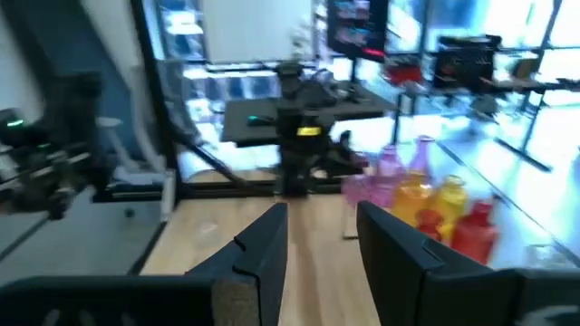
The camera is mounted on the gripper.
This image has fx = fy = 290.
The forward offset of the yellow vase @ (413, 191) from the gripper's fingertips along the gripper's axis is 35.3 cm.
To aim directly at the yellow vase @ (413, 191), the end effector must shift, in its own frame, down.
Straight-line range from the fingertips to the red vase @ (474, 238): 40.2 cm.
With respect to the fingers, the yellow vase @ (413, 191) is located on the right.
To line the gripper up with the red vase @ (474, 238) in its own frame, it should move 24.4 cm to the right and 19.0 cm down.
